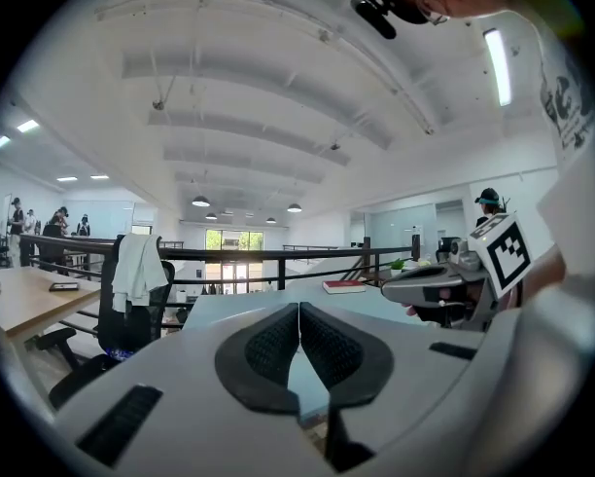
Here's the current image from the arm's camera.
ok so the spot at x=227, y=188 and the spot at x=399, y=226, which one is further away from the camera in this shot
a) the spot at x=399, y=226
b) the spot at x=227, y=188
b) the spot at x=227, y=188
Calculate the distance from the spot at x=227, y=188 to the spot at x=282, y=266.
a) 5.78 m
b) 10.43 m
a) 5.78 m
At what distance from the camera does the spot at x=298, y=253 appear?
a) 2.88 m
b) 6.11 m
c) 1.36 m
c) 1.36 m
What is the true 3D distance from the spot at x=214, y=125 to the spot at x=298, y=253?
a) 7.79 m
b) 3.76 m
b) 3.76 m
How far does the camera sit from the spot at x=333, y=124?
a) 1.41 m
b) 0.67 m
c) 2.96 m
c) 2.96 m
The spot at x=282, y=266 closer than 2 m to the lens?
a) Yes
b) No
a) Yes
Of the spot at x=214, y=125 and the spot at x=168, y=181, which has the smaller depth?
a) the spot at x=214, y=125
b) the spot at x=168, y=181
a) the spot at x=214, y=125
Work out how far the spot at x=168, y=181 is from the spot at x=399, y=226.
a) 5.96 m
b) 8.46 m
b) 8.46 m
